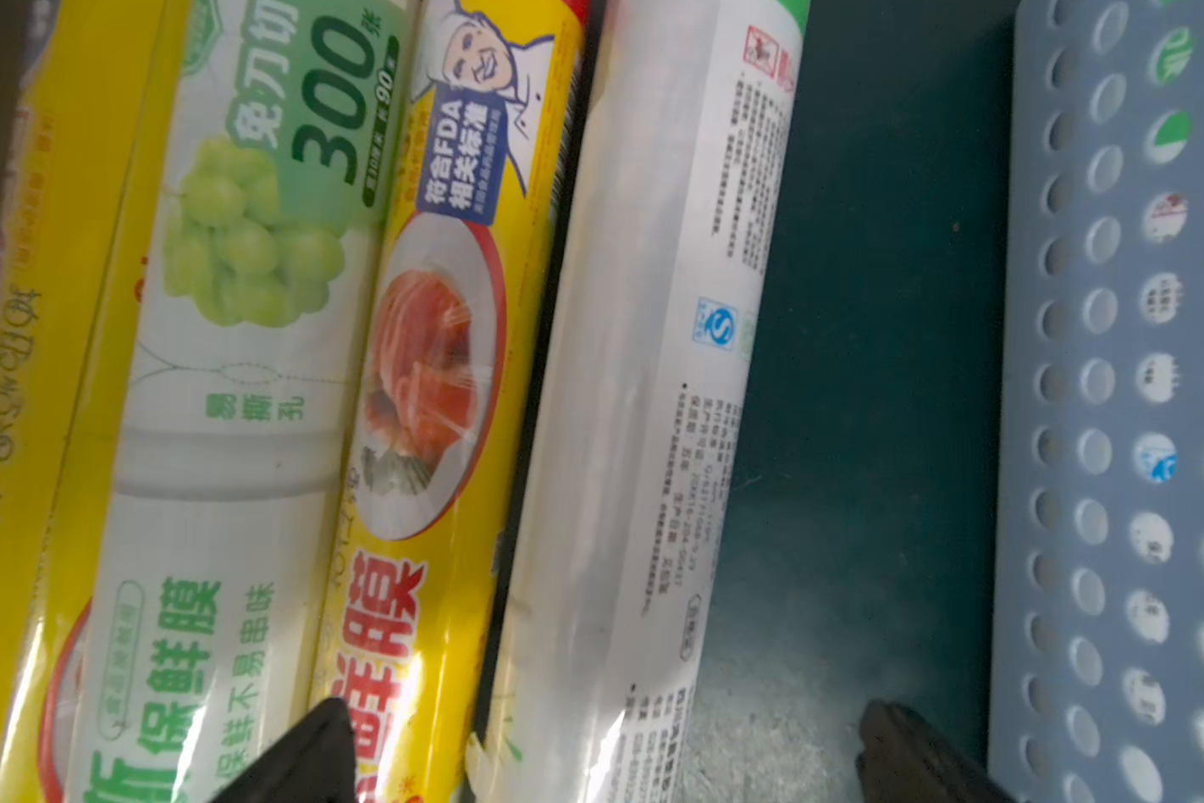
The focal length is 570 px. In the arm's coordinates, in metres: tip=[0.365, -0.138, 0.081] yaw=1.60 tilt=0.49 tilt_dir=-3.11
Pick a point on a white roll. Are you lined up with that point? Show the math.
White roll: pixel (576, 763)
Where the gripper would land: (615, 678)
Error right in the picture ≈ -0.008 m
Error up in the picture ≈ -0.017 m
Picture right, in the arm's axes = (cos(yaw), sin(yaw)) = (cos(1.60), sin(1.60)) = (-0.029, 1.000)
Picture up, in the arm's axes = (-sin(yaw), cos(yaw)) = (-1.000, -0.029)
Move = error right × picture right + error up × picture up = -0.008 × (-0.029, 1.000) + (-0.017) × (-1.000, -0.029) = (0.017, -0.008) m
New position = tip + move = (0.365, -0.138) + (0.017, -0.008) = (0.382, -0.146) m
Distance to move = √(0.017² + (-0.008)²) = 0.019 m
Lined up (within 0.02 m)? 0.019 < 0.02, so yes
